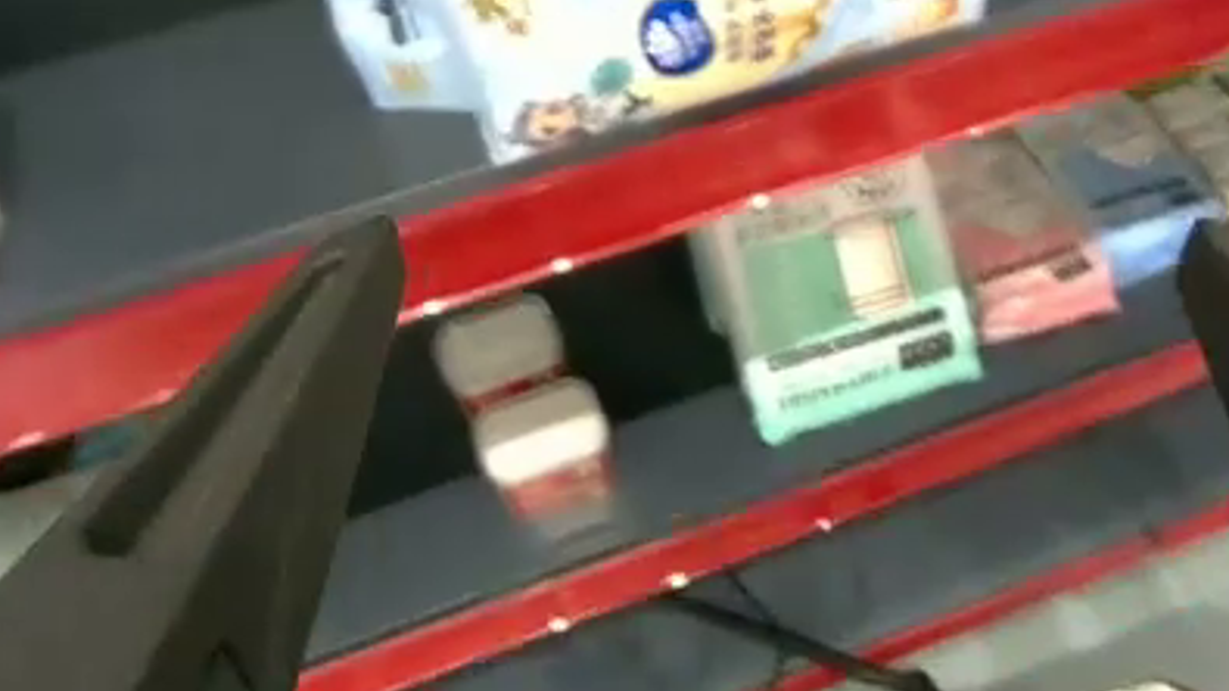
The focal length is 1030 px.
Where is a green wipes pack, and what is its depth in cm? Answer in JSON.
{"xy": [829, 275], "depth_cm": 70.7}
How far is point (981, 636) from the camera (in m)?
1.05
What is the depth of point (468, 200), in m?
0.37
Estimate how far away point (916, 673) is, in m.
1.02
